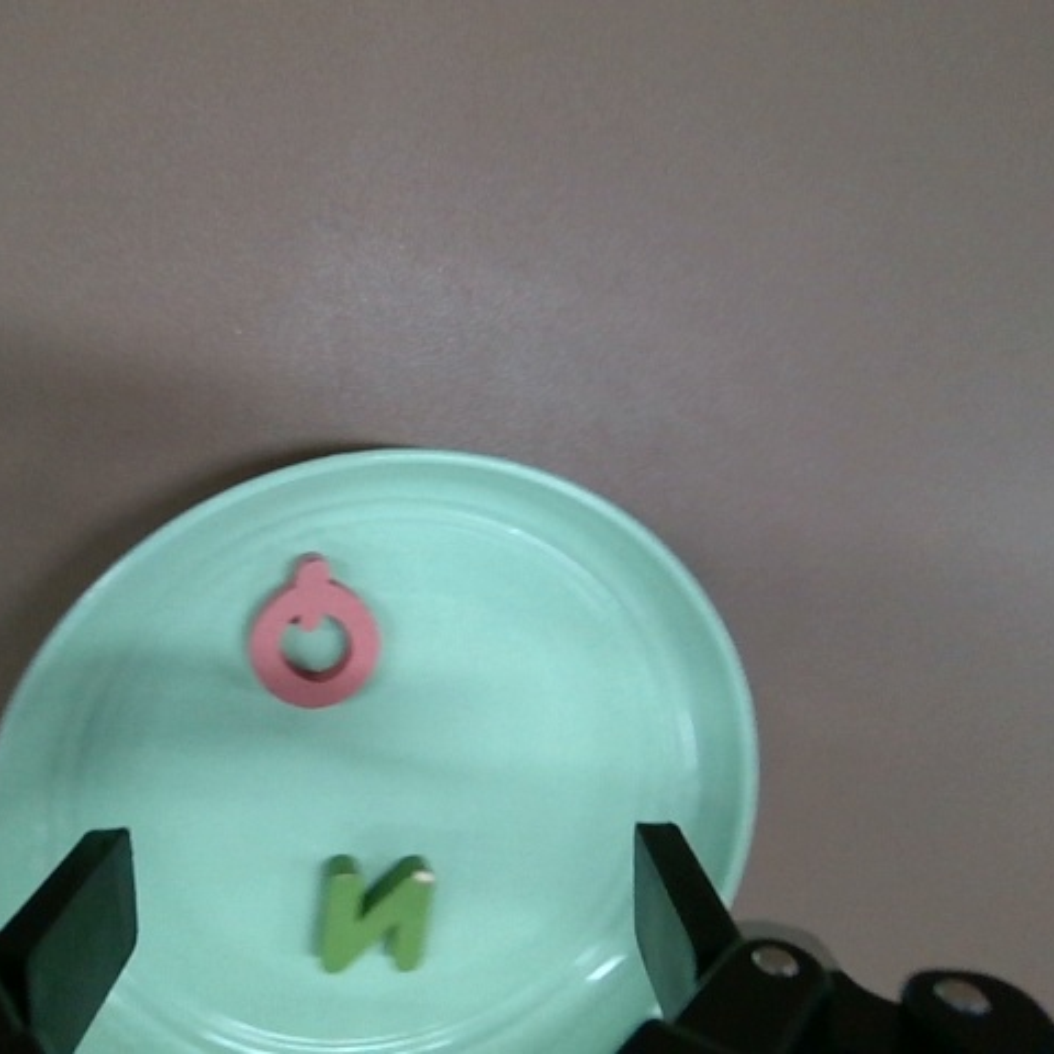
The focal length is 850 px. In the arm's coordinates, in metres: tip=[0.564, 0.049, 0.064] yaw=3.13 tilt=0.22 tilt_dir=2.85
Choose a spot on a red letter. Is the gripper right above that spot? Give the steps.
Red letter: pixel (317, 646)
Spot straight below the gripper: (345, 711)
Offset right in the picture ≈ -0.006 m
Offset up in the picture ≈ 0.019 m
Picture right, in the arm's axes = (cos(yaw), sin(yaw)) = (cos(3.13), sin(3.13)) = (-1.000, 0.012)
Picture up, in the arm's axes = (-sin(yaw), cos(yaw)) = (-0.012, -1.000)
Move = offset right · picture right + offset up · picture up = -0.006 · (-1.000, 0.012) + 0.019 · (-0.012, -1.000) = (0.006, -0.019) m
New position = tip + move = (0.564, 0.049) + (0.006, -0.019) = (0.570, 0.030) m
Distance to move = √(0.006² + (-0.019)²) = 0.01992 m
Lined up (within 0.02 m)? 0.01992 < 0.02, so yes
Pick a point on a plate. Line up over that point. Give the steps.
Plate: pixel (613, 637)
Spot straight below the gripper: (345, 711)
Offset right in the picture ≈ 0.077 m
Offset up in the picture ≈ 0.015 m
Picture right, in the arm's axes = (cos(yaw), sin(yaw)) = (cos(3.13), sin(3.13)) = (-1.000, 0.012)
Picture up, in the arm's axes = (-sin(yaw), cos(yaw)) = (-0.012, -1.000)
Move = offset right · picture right + offset up · picture up = 0.077 · (-1.000, 0.012) + 0.015 · (-0.012, -1.000) = (-0.077, -0.014) m
New position = tip + move = (0.564, 0.049) + (-0.077, -0.014) = (0.487, 0.035) m
Distance to move = √((-0.077)² + (-0.014)²) = 0.078 m
Lined up to begin with (within 0.02 m)? 0.078 ≥ 0.02, so no
